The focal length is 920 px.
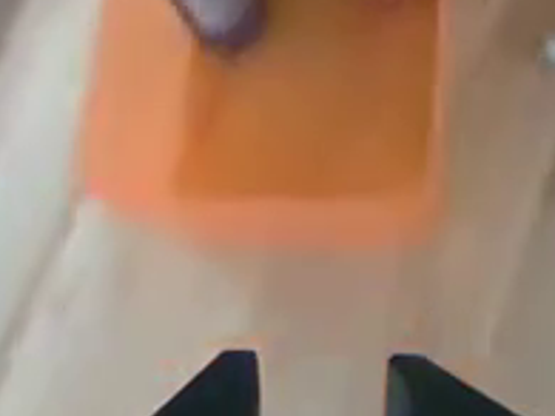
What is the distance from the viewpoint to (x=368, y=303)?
14.04 inches

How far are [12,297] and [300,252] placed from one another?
0.13 metres

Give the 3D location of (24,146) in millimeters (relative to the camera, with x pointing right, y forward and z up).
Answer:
(-117, 422, 28)

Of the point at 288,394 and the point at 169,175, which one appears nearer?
the point at 288,394

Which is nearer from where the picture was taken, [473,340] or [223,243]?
[473,340]

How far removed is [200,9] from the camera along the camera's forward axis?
1.175 feet

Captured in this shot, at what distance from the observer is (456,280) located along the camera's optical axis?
0.35 m

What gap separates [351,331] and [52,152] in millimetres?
162

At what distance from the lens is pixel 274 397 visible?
354mm

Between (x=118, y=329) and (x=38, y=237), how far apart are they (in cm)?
5.9

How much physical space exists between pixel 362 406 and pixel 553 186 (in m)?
0.11

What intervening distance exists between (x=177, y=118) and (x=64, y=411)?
0.13m

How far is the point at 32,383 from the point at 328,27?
197 mm

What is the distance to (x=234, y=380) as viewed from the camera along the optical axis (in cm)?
9.5

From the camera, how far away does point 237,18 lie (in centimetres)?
37.1

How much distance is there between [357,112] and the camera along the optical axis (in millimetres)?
384

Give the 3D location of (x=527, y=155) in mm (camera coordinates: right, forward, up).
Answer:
(97, 361, 20)

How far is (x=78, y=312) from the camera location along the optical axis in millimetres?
387

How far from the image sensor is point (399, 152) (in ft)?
1.22

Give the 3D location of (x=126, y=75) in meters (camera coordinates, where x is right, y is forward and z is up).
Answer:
(-0.067, 0.406, 0.058)
